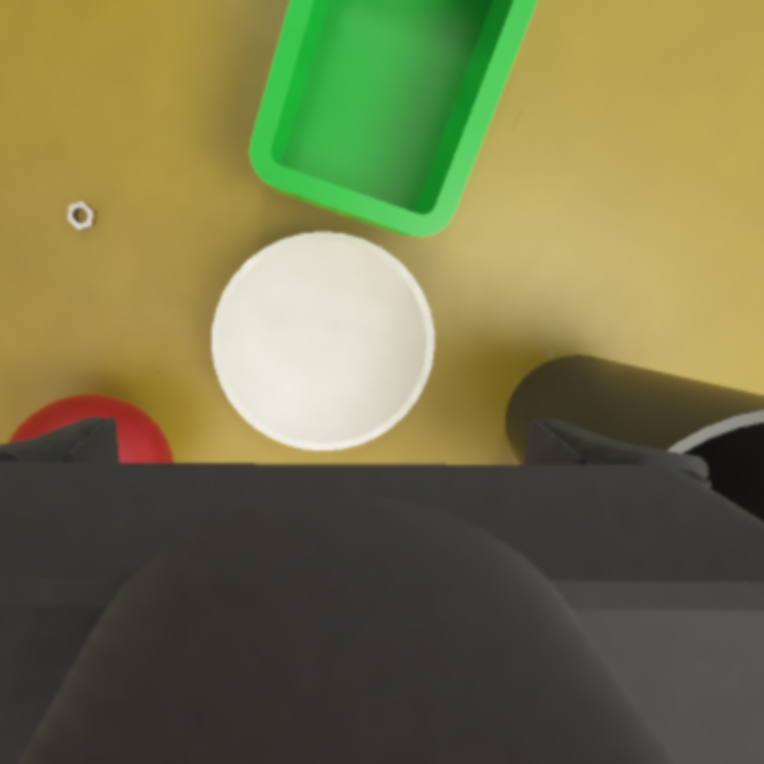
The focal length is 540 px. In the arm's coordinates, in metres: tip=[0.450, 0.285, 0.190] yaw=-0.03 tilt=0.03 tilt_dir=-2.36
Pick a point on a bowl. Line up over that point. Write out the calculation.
Bowl: at (323, 340)
Spot straight below the gripper: (322, 359)
Offset right in the image ≈ 0.001 m
Offset up in the image ≈ 0.008 m
Image right, in the arm's axes = (cos(yaw), sin(yaw)) = (cos(-0.03), sin(-0.03)) = (1.000, -0.030)
Image up, in the arm's axes = (-sin(yaw), cos(yaw)) = (0.030, 1.000)
Move = offset right * image right + offset up * image up = 0.001 * (1.000, -0.030) + 0.008 * (0.030, 1.000) = (0.001, 0.008) m
Goal = tip + move = (0.450, 0.285) + (0.001, 0.008) = (0.451, 0.293) m
Distance to move = sqrt(0.001^2 + 0.008^2) = 0.008 m
Lined up already (within 0.02 m)? 0.008 < 0.02, so yes
